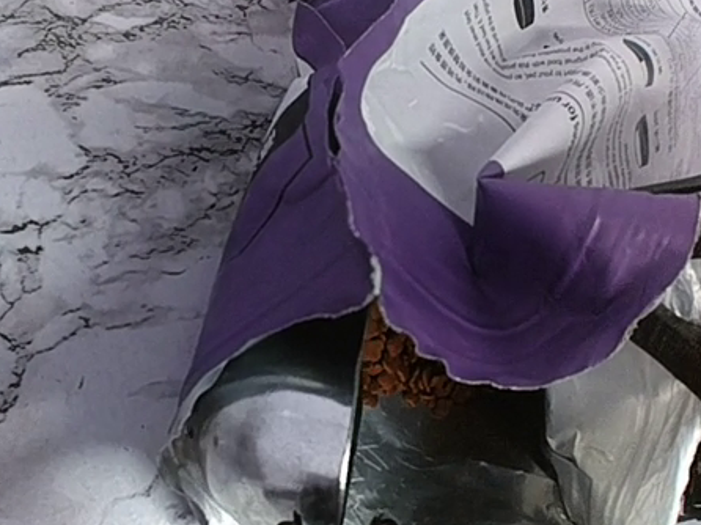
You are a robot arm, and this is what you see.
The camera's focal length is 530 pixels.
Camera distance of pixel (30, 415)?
Depth: 11.2 centimeters.
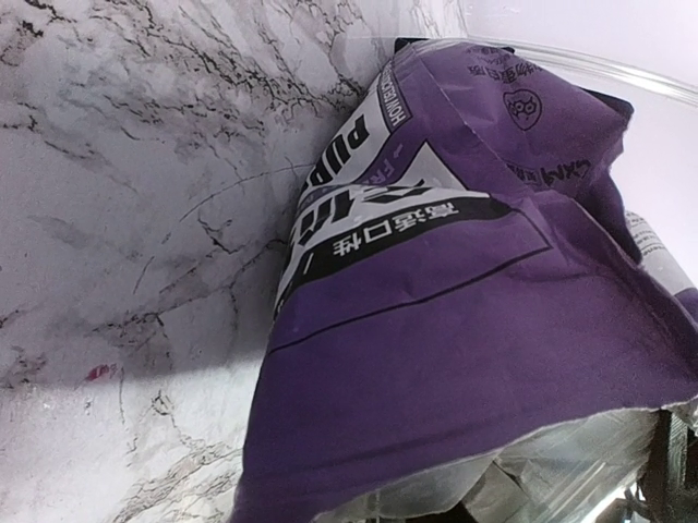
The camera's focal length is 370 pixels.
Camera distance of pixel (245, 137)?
Depth: 14.0 centimeters.
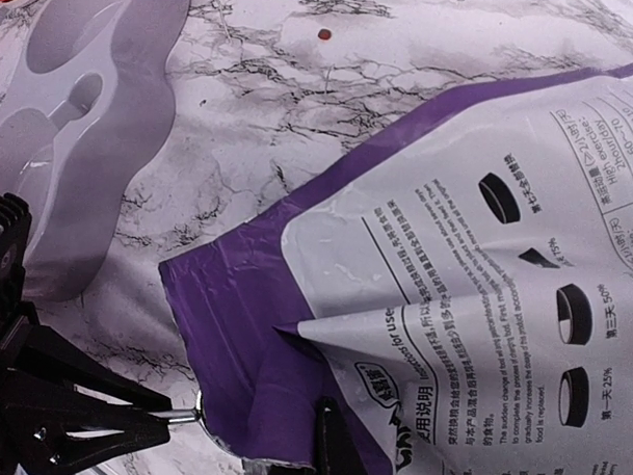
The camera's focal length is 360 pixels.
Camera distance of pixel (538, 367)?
Depth: 8.5 centimeters.
